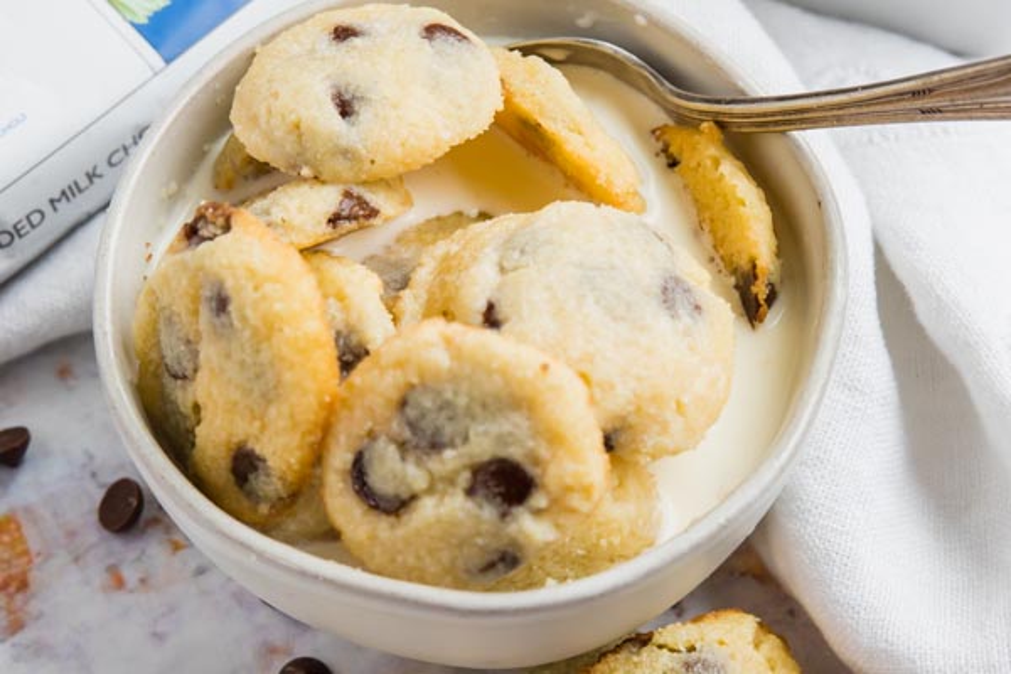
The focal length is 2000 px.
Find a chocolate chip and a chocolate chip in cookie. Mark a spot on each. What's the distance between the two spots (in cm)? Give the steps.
Chocolate chip: pixel (433, 418), depth ≈ 30.6 cm
Chocolate chip in cookie: pixel (369, 487), depth ≈ 30.8 cm
Difference in the image plane ≈ 1.5 cm
Depth difference = 30.8 - 30.6 = 0.2 cm
Total distance = sqrt(difference in the image plane^2 + depth difference^2) = sqrt(1.5^2 + 0.2^2) = 1.5 cm
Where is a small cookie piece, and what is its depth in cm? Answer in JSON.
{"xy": [592, 314], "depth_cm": 31.5}
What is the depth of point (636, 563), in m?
0.31
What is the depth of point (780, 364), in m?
0.35
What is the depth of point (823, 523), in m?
0.39
